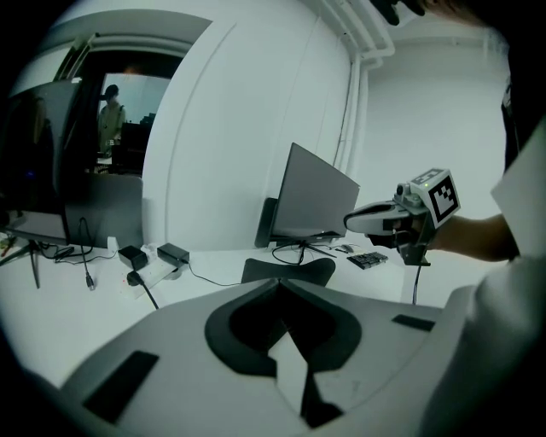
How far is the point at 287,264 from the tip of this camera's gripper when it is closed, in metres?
0.465

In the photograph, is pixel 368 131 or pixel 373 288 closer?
pixel 373 288

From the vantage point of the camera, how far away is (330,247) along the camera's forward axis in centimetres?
85.3

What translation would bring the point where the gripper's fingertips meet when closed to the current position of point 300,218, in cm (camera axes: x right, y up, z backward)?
(10.2, 4.3, -43.4)

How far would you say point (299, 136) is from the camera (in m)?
0.687

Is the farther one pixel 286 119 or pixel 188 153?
pixel 286 119

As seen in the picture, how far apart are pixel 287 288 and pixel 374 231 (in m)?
0.173

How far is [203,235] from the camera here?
536 millimetres

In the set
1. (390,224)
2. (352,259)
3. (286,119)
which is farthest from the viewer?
(352,259)

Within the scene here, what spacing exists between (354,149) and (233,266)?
1251 mm

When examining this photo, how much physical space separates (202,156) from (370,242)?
1341 millimetres

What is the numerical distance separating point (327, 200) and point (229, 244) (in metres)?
0.534

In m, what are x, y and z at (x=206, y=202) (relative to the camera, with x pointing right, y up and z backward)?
(-0.289, 0.058, -0.509)

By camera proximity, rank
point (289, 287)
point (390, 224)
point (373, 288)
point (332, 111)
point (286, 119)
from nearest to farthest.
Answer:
point (289, 287) → point (390, 224) → point (373, 288) → point (286, 119) → point (332, 111)

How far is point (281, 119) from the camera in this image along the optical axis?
587 mm

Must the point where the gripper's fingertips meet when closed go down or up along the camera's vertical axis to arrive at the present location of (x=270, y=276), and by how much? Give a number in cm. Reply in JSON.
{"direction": "down", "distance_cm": 16.2}

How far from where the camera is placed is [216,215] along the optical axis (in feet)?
1.796

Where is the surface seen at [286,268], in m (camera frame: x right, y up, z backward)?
(0.046, -0.215, -0.508)

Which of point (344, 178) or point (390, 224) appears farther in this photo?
point (344, 178)

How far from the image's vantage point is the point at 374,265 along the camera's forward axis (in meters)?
0.697

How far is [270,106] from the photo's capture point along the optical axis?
530mm

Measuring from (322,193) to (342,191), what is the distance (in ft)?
0.581

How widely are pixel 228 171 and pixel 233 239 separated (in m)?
0.327

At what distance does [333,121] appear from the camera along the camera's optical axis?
818 millimetres

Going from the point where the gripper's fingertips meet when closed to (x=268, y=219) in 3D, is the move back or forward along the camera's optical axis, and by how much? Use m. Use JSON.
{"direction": "forward", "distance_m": 0.438}

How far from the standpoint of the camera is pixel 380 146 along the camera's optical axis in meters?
0.904

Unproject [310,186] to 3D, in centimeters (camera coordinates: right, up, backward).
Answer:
(15.1, 12.6, -52.1)
